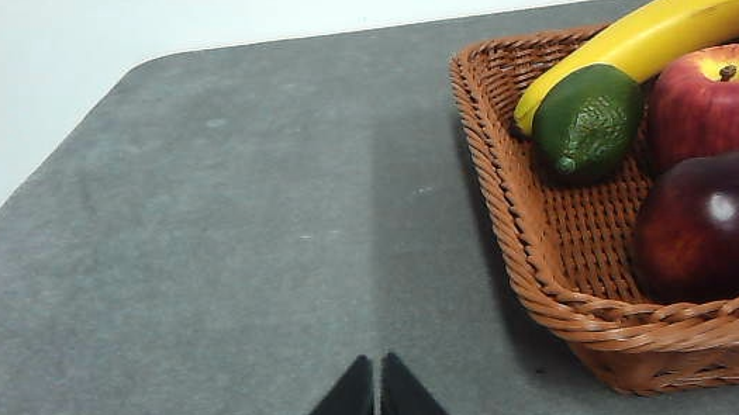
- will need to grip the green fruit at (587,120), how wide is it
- 0.052 m
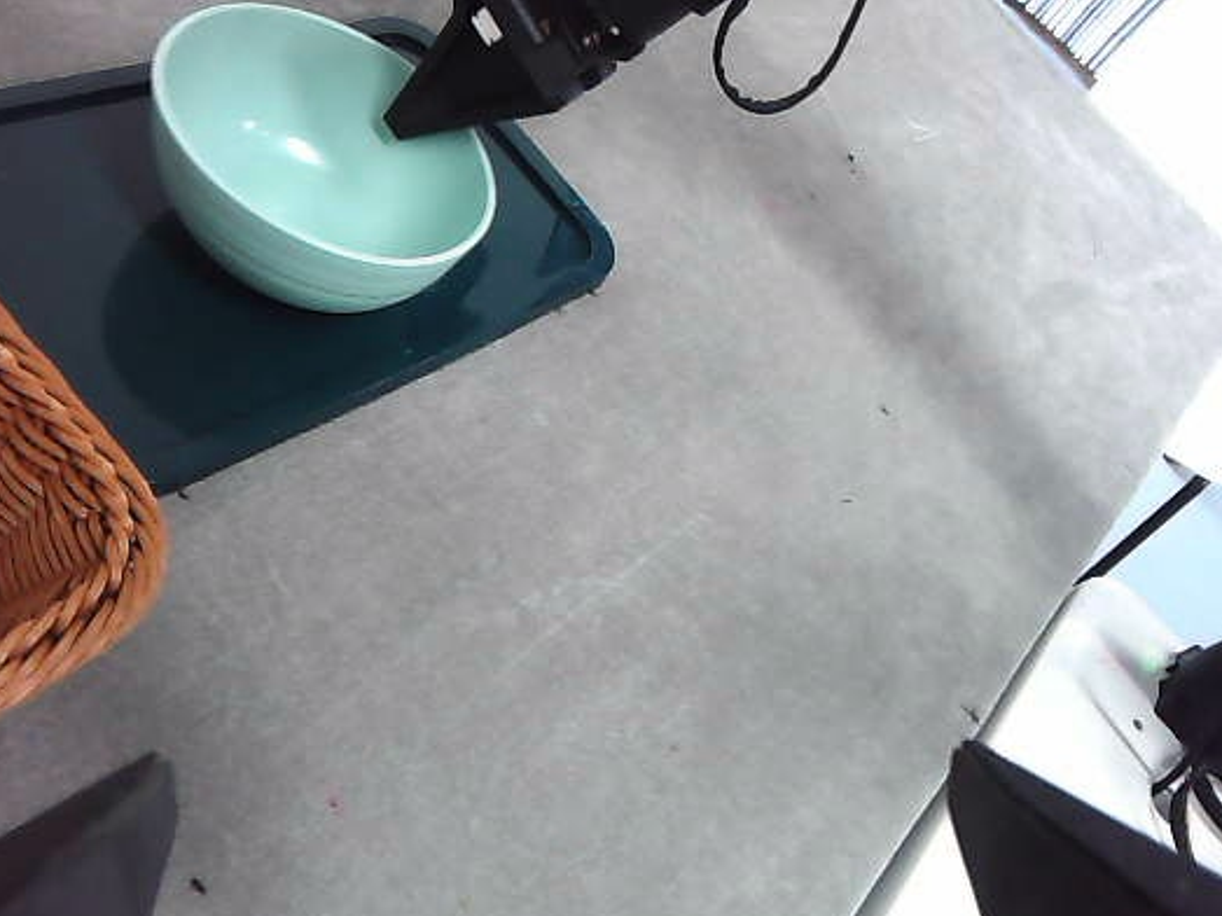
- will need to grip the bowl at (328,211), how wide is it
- 0.119 m
